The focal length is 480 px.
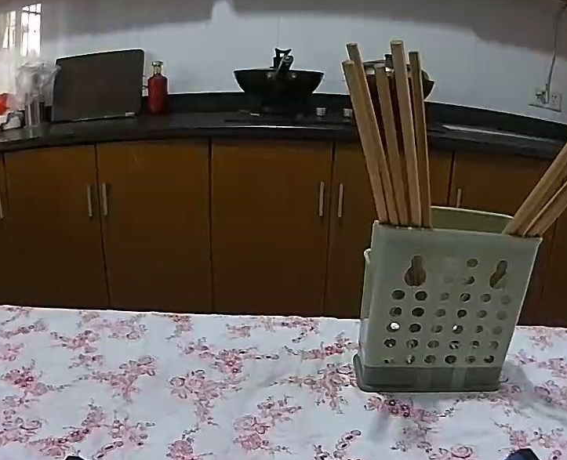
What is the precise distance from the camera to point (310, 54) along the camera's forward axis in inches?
74.89

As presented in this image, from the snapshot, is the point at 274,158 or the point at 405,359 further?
the point at 274,158

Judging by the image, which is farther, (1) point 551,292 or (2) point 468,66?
(2) point 468,66

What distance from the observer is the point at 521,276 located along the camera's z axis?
13.47 inches

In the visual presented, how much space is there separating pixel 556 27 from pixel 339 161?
1.32 metres

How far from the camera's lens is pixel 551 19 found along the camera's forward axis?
5.892ft

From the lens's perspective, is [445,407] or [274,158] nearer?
[445,407]

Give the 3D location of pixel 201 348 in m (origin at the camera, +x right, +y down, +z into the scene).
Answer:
(-0.076, 0.107, 0.433)

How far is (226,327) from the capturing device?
18.62 inches

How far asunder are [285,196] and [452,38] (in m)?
1.07

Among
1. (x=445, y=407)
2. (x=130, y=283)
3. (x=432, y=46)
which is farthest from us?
(x=432, y=46)

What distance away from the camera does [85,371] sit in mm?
386

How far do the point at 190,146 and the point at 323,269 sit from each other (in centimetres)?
57.0

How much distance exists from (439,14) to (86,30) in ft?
4.90

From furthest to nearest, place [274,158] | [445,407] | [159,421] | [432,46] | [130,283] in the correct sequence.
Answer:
[432,46]
[130,283]
[274,158]
[445,407]
[159,421]

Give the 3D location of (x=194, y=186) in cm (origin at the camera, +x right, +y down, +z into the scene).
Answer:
(-27.3, -14.0, 148.7)

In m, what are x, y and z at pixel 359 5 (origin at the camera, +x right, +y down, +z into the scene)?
(0.300, -0.942, 1.843)

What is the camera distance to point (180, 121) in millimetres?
1630

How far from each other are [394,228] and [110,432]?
24.8cm

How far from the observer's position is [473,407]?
35.1cm

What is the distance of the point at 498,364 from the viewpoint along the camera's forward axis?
1.210 ft

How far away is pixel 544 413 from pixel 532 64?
1.97 meters

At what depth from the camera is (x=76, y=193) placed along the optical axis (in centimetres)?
149.8
